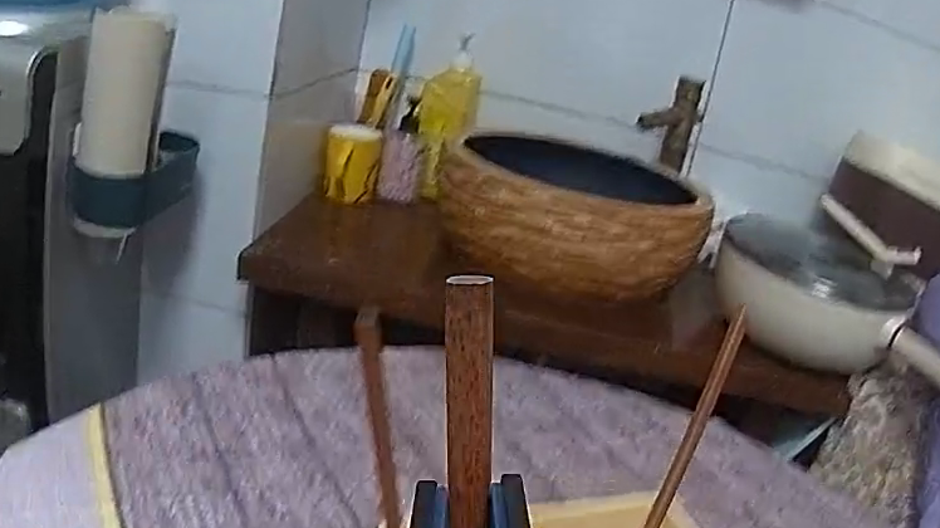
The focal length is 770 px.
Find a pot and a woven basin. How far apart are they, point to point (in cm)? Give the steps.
Pot: at (817, 306), depth ≈ 85.0 cm
Woven basin: at (573, 221), depth ≈ 88.7 cm
Gap across the image ≈ 30.8 cm
Depth gap = 88.7 − 85.0 = 3.7 cm
Total distance = √(gap across the image² + depth gap²) = √(30.8² + 3.7²) = 31.0 cm
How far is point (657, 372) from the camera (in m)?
0.900
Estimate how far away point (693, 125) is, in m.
1.167
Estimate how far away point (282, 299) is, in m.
1.011
